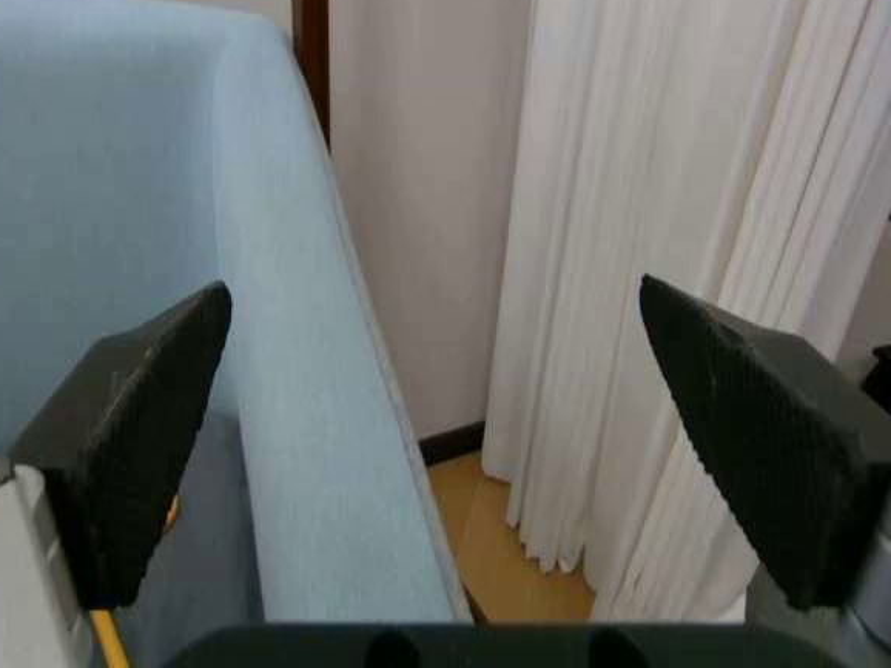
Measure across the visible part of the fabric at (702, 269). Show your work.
Actual span ≈ 48.8 cm
Opposite edges: (508, 247), (858, 287)
Apparent span = √((858 − 508)² + (287 − 247)²) = 352 px
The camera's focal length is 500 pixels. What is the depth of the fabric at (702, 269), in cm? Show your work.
Distance from the camera = focal length × actual span / apparent span = 500 × 48.8 / 352 = 69.3 cm
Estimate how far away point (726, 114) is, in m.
0.556
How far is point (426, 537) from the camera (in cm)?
28.5
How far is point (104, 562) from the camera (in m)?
0.074
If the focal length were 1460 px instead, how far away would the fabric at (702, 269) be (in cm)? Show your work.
Distance from the camera = focal length × actual span / apparent span = 1460 × 48.8 / 352 = 202.4 cm
